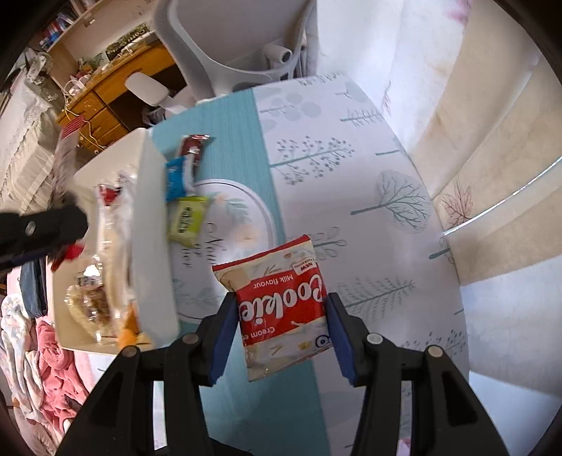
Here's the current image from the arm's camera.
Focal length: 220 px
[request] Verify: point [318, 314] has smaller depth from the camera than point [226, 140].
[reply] Yes
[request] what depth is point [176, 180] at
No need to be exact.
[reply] 29cm
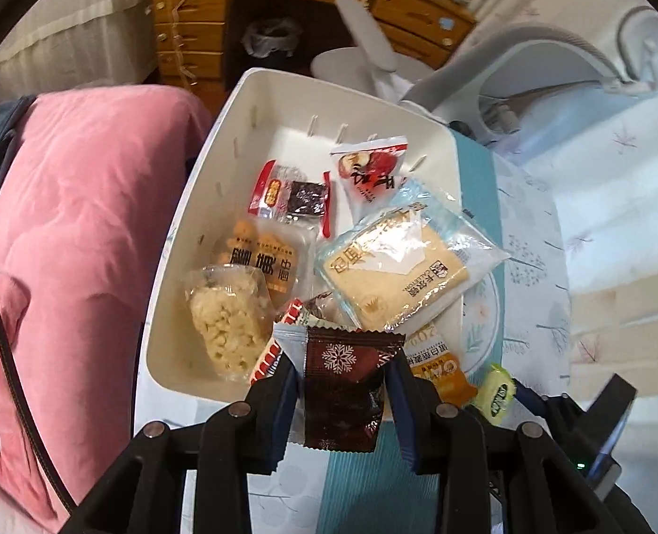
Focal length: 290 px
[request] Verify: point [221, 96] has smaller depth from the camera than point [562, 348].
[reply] No
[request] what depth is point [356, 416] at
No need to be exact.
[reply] 10cm
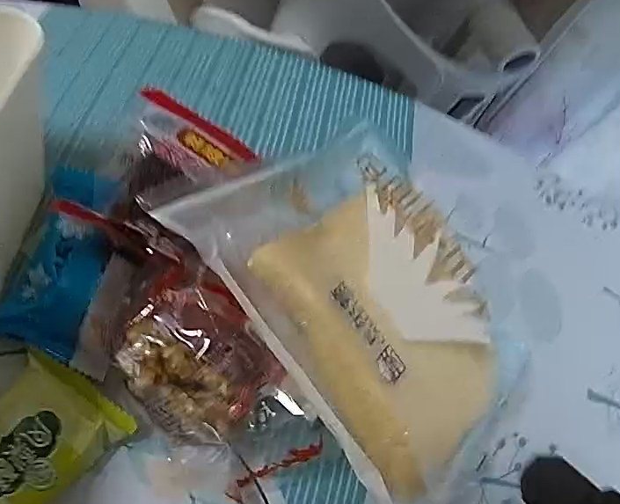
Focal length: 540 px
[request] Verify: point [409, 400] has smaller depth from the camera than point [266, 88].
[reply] Yes
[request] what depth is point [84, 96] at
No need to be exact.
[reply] 26cm
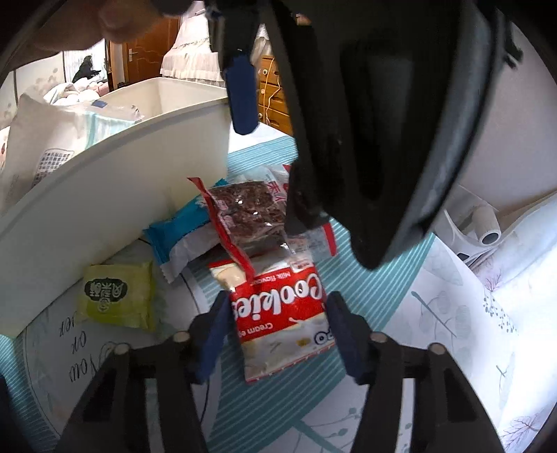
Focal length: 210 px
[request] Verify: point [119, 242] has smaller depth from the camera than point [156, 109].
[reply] Yes
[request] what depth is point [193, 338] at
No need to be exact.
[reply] 8cm
